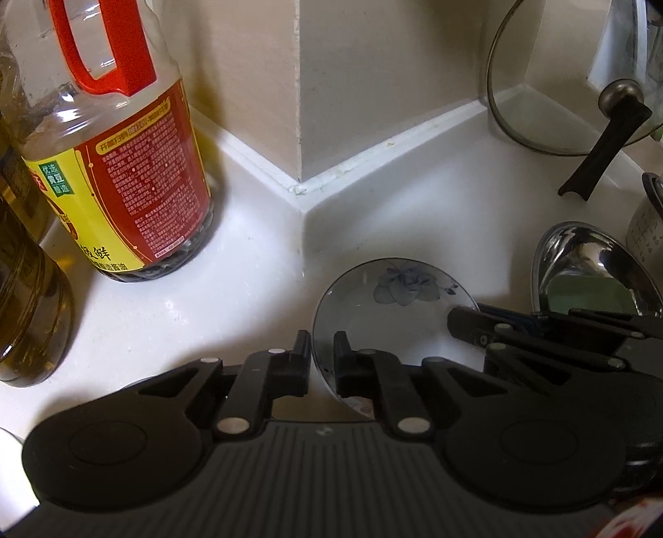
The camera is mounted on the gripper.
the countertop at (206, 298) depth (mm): 194
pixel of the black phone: no black phone in view
